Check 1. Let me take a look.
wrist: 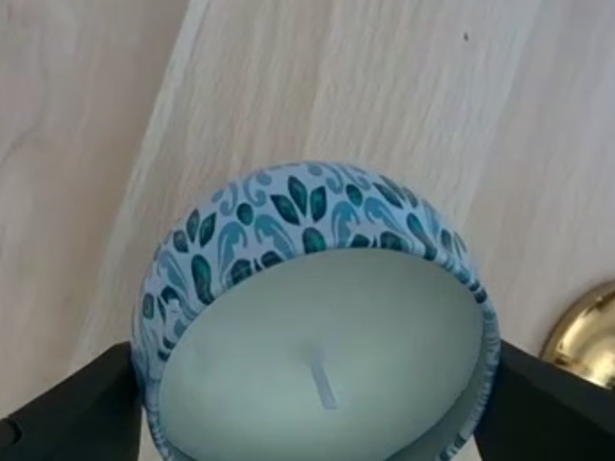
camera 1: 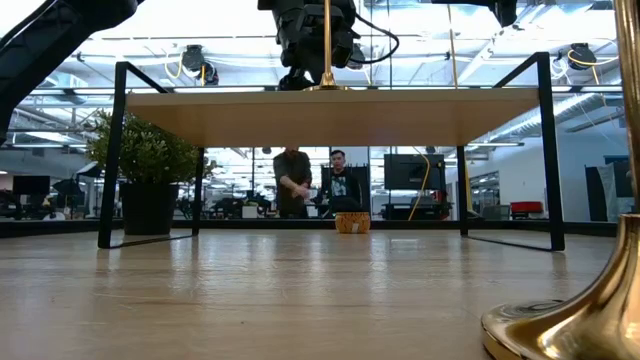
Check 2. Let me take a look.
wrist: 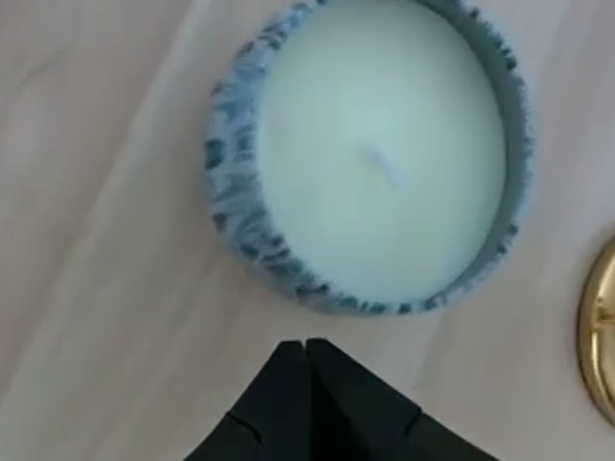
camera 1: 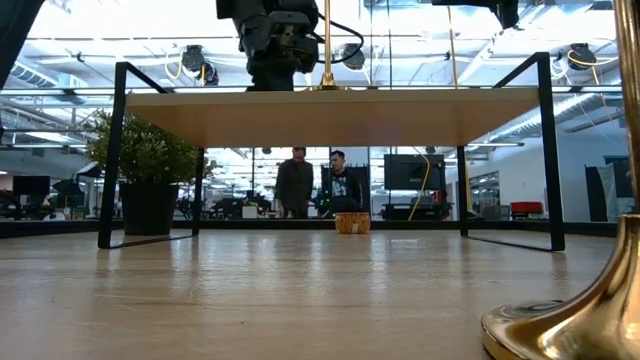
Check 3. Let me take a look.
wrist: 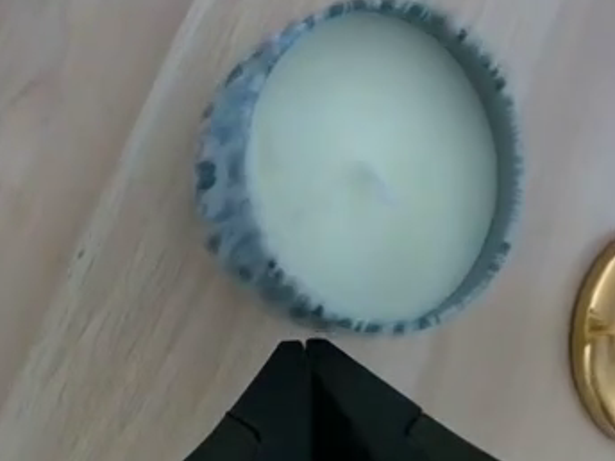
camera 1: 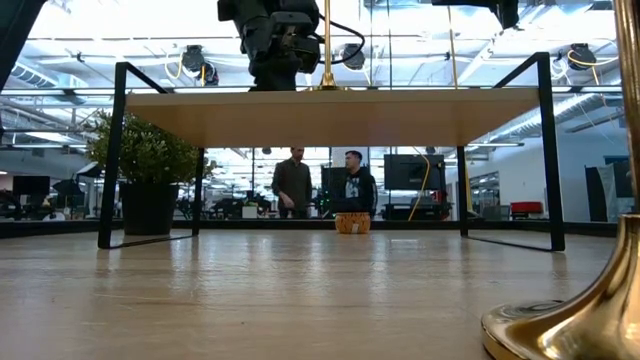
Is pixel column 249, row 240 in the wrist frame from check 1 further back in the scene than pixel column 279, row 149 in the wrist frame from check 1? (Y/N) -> N
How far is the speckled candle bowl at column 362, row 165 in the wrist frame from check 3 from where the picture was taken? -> 0.107 metres
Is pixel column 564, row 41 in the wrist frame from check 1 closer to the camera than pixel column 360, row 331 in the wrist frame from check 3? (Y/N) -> N
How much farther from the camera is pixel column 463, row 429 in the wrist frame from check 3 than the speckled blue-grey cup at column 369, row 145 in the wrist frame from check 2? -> 0.048 metres
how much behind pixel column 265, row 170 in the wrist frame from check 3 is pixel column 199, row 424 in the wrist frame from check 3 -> 0.026 metres
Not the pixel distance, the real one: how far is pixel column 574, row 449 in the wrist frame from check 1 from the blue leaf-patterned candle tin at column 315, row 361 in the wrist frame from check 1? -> 0.040 metres
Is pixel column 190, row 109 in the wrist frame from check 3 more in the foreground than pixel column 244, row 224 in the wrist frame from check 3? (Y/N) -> N
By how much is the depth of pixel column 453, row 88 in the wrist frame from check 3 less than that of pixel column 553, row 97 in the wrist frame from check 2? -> 0.051 metres
